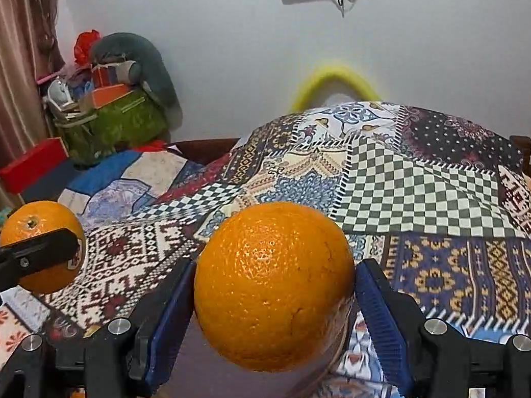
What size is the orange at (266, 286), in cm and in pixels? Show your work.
True size ≈ 5.3 cm
Edges: (194, 286), (353, 286)
Apparent size = 353 - 194 = 159 px
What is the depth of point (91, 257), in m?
0.394
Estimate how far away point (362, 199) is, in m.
0.425
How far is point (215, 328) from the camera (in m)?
0.092
